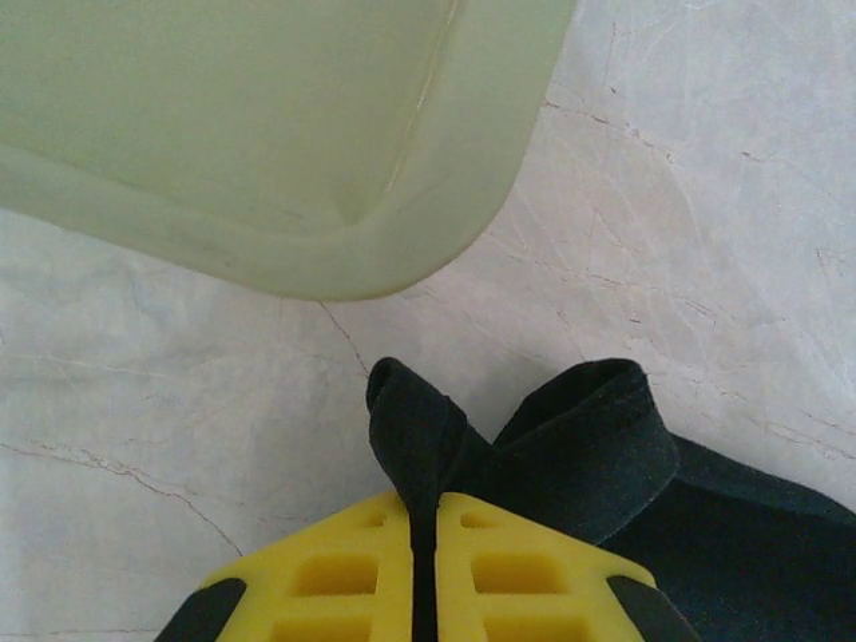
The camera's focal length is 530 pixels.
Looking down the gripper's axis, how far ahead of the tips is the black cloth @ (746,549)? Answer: 2.8 centimeters
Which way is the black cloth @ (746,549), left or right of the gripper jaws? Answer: Right
